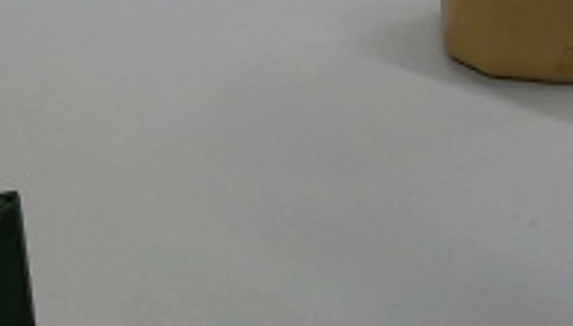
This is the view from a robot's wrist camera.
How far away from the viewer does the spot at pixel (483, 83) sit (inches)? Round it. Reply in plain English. Looks like 10 in.
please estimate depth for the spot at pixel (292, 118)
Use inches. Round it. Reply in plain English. 9 in from the camera.
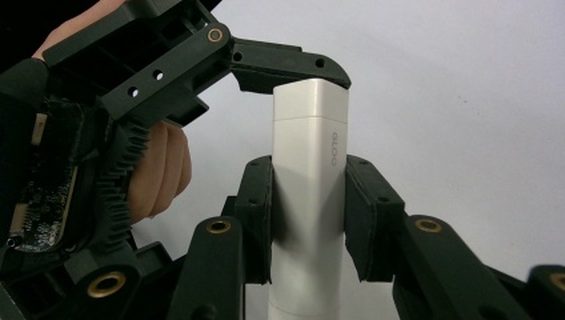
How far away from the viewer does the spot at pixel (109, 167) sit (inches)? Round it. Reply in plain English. Looks like 4 in.
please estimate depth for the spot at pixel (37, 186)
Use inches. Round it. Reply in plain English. 4 in from the camera.
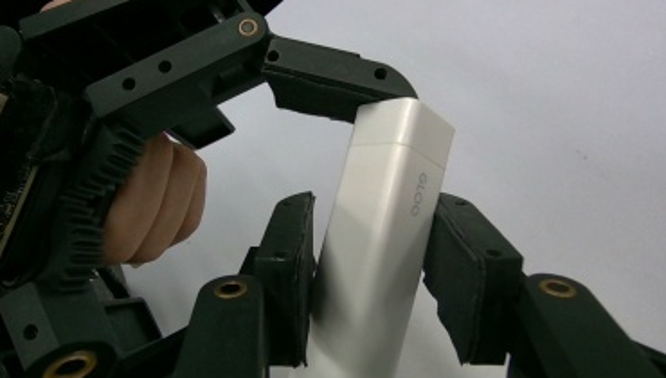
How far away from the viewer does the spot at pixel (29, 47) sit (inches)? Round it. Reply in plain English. Looks like 4 in.
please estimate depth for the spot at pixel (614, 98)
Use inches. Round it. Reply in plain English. 10 in from the camera.
